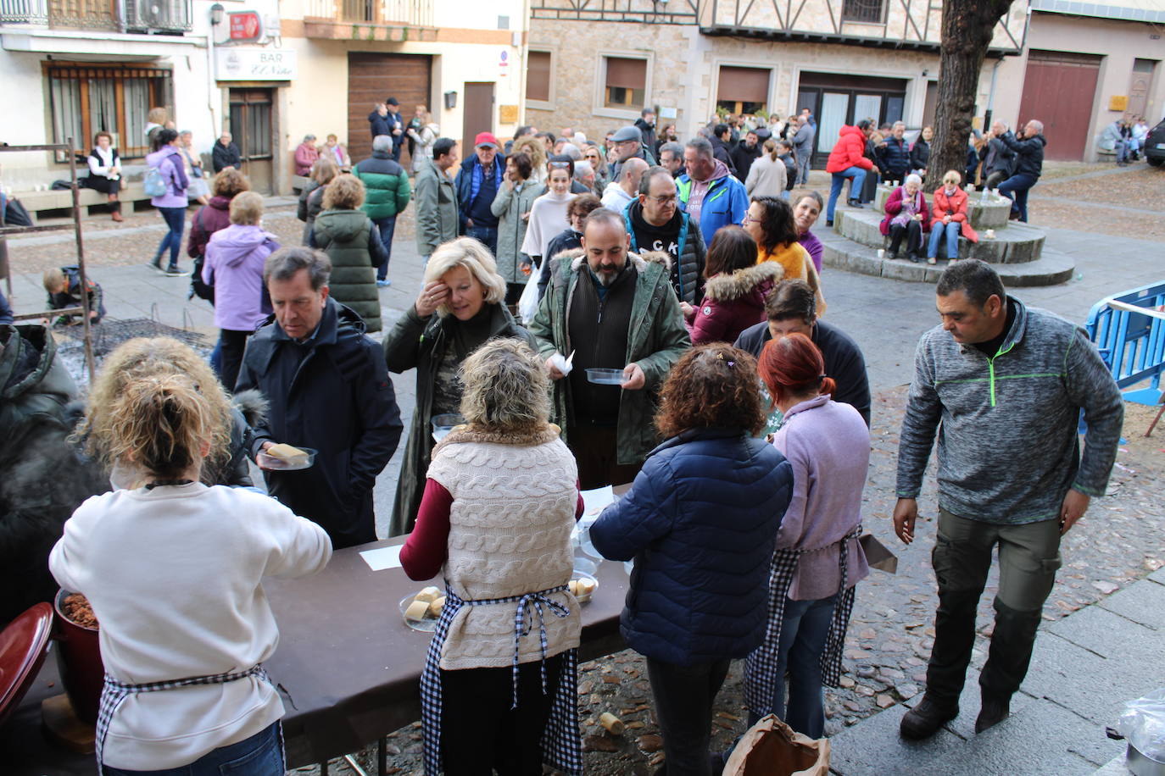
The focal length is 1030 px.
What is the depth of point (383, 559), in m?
3.492
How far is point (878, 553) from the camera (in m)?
4.000
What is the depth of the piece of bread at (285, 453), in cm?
340.0
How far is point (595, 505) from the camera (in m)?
3.885
